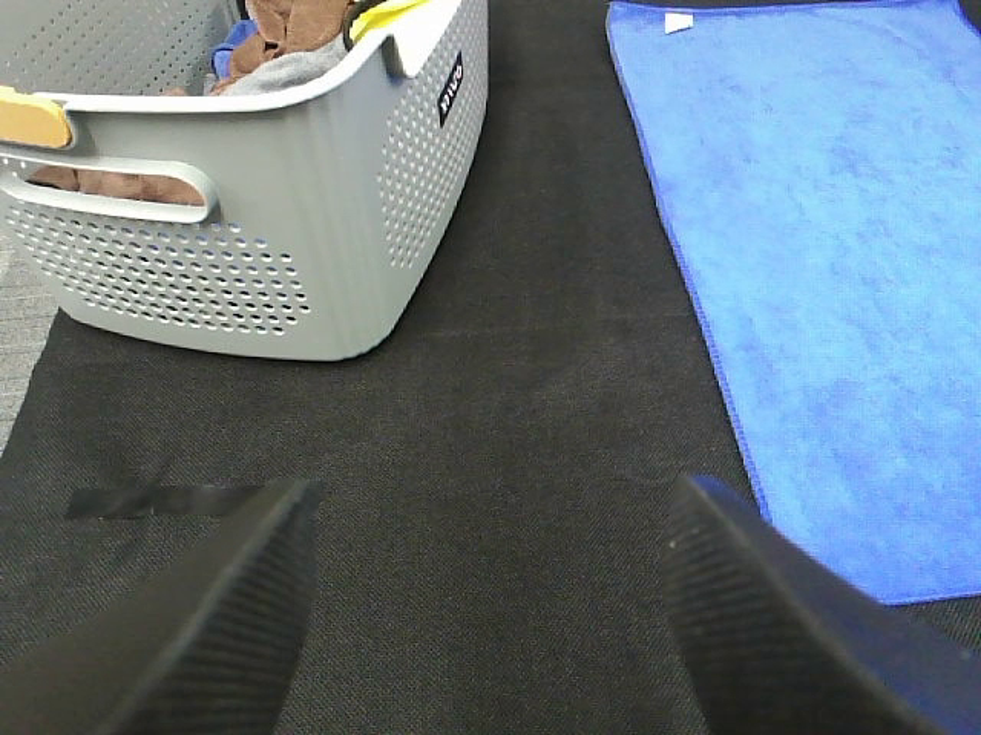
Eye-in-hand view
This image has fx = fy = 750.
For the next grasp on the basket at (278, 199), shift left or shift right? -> Looks like left.
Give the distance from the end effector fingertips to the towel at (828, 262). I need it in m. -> Around 0.449 m to the towel at (828, 262).
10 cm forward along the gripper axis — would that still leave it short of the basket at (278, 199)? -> Yes.
